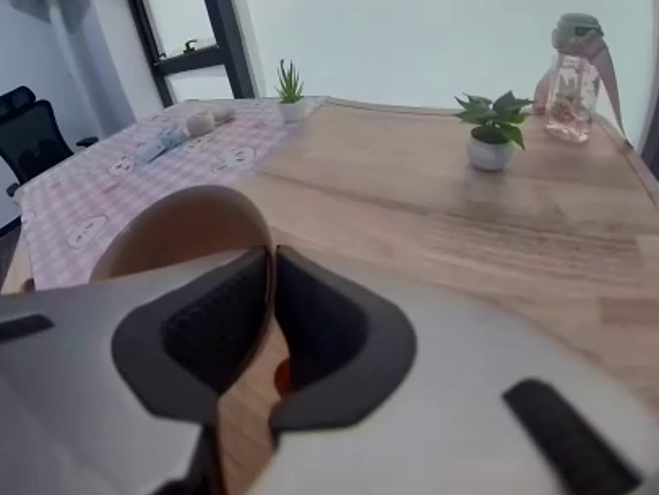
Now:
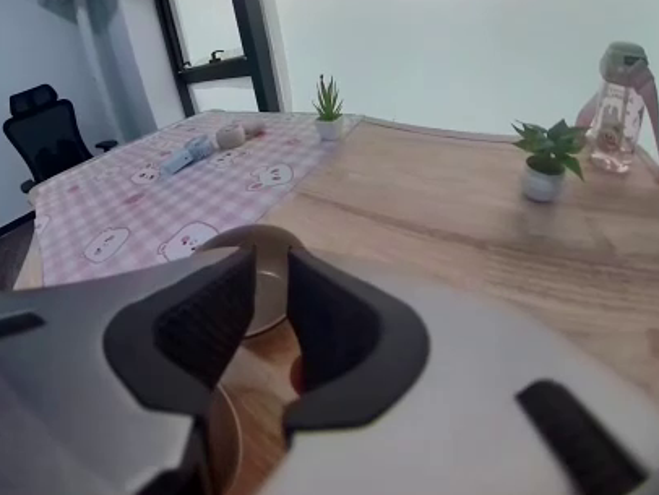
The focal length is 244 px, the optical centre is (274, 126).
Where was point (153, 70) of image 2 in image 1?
[129, 64]
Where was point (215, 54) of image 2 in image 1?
[188, 44]
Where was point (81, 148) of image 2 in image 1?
[63, 147]
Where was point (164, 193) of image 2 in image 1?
[138, 181]
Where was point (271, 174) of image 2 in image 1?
[236, 156]
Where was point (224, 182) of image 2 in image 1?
[193, 166]
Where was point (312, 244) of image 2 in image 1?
[270, 219]
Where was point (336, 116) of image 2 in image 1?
[298, 98]
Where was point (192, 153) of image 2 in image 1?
[164, 142]
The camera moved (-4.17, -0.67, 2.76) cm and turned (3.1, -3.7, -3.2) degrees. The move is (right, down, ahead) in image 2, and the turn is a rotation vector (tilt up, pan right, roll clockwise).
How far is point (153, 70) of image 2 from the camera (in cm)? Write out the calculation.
In image 1: (129, 64)
Lens distortion: too large to triangulate
Depth by eye: about 166.1 cm
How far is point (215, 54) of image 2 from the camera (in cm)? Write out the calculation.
In image 1: (188, 44)
Lens distortion: small
Corrected for the turn = (188, 44) rotated by (-3.1, 3.7, 3.2) degrees = (211, 56)
Disparity in x = 211 - 215 = -4 px, too small to triangulate
Depth by eye: about 147.8 cm
